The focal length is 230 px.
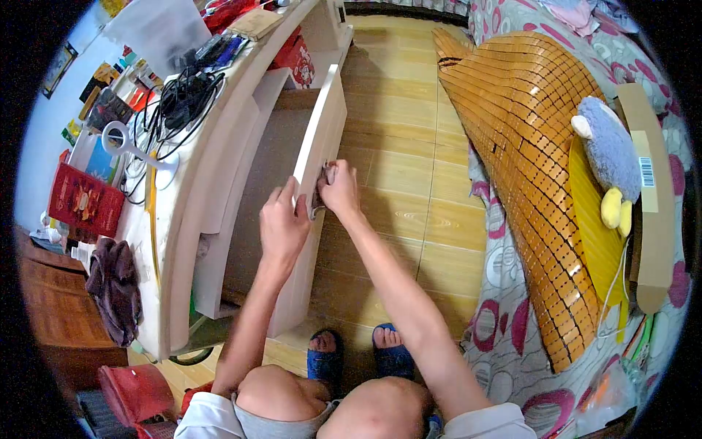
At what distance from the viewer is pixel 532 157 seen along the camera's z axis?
0.930 feet

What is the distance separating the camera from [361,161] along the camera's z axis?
72.3 cm

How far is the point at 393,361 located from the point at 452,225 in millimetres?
424

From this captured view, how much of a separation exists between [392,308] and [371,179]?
468 millimetres

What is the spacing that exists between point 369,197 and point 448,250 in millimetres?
283

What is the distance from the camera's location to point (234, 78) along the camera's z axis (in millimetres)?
251

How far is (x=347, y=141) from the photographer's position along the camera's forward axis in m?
0.752

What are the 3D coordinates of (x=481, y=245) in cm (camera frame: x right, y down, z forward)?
(36.1, 6.7, 57.6)

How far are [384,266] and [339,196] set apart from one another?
158 mm

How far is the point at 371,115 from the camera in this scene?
2.476 feet

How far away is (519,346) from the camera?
25.7 centimetres

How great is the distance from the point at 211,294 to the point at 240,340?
0.135 m

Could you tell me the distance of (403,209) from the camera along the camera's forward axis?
64.9cm

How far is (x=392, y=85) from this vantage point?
79.3cm

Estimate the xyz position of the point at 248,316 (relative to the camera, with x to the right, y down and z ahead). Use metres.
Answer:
(-0.154, 0.133, 0.275)

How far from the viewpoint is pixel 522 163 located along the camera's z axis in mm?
312

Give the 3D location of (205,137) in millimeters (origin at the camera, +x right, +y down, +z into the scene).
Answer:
(-203, -115, 237)

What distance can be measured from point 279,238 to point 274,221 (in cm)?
2.6
